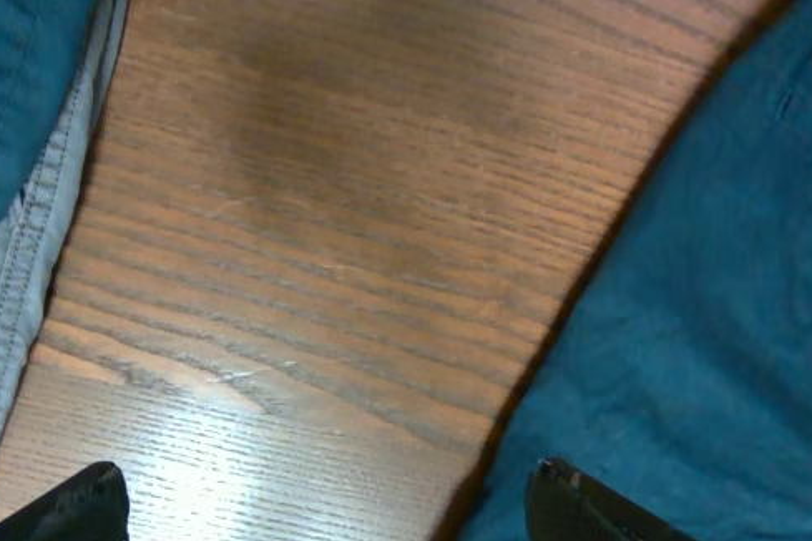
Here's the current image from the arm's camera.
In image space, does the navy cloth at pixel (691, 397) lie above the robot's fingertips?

Yes

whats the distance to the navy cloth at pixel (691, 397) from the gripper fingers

Around 9.0 inches

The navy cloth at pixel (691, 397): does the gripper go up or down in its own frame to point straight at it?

Down

